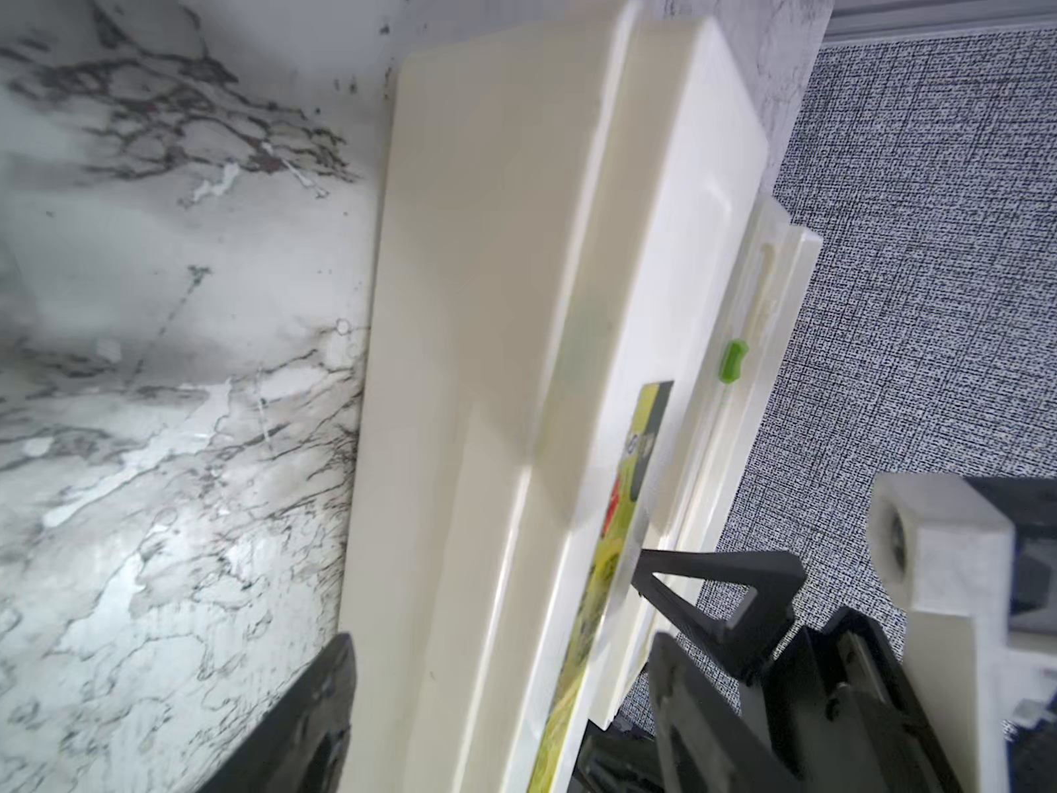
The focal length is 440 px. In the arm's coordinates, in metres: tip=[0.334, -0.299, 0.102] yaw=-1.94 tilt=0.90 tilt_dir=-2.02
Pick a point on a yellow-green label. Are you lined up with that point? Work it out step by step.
Yellow-green label: at (632, 471)
Going straight down, the gripper lands at: (285, 484)
Gap right in the image ≈ 0.055 m
Gap up in the image ≈ 0.015 m
Image right, in the arm's axes = (cos(yaw), sin(yaw)) = (cos(-1.94), sin(-1.94)) = (-0.361, -0.933)
Image up, in the arm's axes = (-sin(yaw), cos(yaw)) = (0.933, -0.361)
Move = gap right × image right + gap up × image up = 0.055 × (-0.361, -0.933) + 0.015 × (0.933, -0.361) = (-0.006, -0.057) m
Goal = tip + move = (0.334, -0.299) + (-0.006, -0.057) = (0.328, -0.356) m
Length of the move = √((-0.006)² + (-0.057)²) = 0.057 m
Lined up (within 0.02 m)? 0.057 ≥ 0.02, so no
